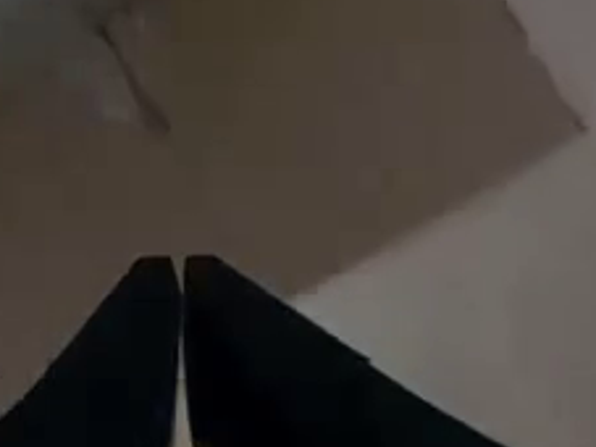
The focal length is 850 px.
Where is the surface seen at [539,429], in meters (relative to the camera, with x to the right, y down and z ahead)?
(0.067, 0.059, 0.278)

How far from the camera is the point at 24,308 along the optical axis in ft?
0.815

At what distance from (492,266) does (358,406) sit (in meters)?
0.200

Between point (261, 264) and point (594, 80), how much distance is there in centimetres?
10.6

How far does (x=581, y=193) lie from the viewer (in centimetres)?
26.6

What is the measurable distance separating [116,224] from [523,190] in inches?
4.57

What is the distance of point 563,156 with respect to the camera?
263 millimetres

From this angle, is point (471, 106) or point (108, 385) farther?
point (471, 106)

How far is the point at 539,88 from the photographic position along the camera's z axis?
25.7cm

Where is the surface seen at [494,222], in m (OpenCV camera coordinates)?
(0.054, -0.001, 0.263)

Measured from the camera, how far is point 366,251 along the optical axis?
25.7 cm

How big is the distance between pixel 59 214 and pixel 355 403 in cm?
18.7

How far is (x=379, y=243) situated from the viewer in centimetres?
25.7

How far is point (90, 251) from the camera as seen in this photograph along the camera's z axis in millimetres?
246

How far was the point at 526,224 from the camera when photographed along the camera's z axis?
26.5cm

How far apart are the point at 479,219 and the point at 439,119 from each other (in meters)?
0.031

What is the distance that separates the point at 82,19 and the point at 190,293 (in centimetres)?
16.0

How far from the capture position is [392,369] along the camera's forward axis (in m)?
0.266

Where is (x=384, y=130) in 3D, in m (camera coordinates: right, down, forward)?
(0.023, -0.027, 0.251)
